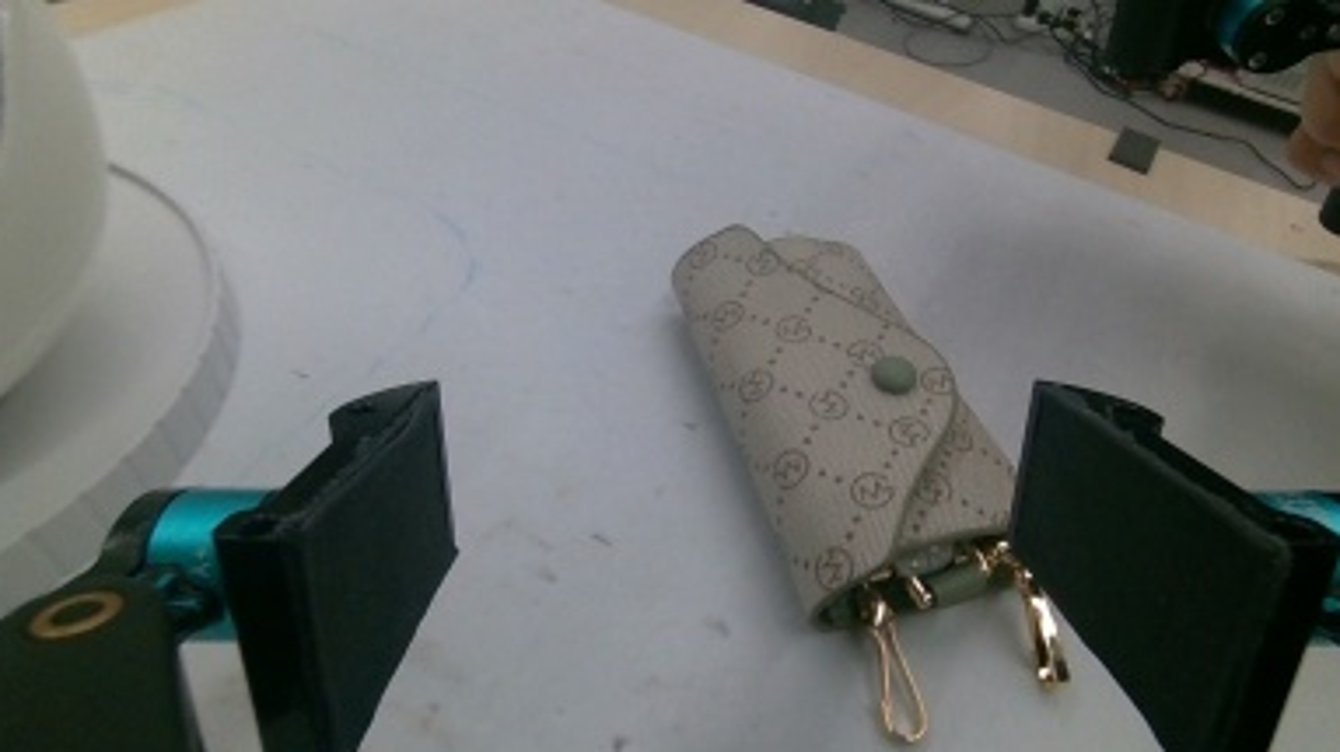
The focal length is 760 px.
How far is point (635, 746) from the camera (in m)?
0.141
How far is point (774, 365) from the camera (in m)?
0.176
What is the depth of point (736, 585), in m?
0.168
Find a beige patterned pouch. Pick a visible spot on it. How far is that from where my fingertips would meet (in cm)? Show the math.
Where the fingertips would meet: pixel (729, 470), depth: about 11.4 cm
Beige patterned pouch: pixel (883, 477), depth: about 15.6 cm
Forward = object depth - fingertip depth = 15.6 - 11.4 = 4.2 cm
Right of the fingertips: about 3.5 cm
Down from the fingertips: about 0.4 cm
Distance = sqrt(forward^2 + right^2 + down^2) = sqrt(4.2^2 + 3.5^2 + 0.4^2) = 5.5 cm
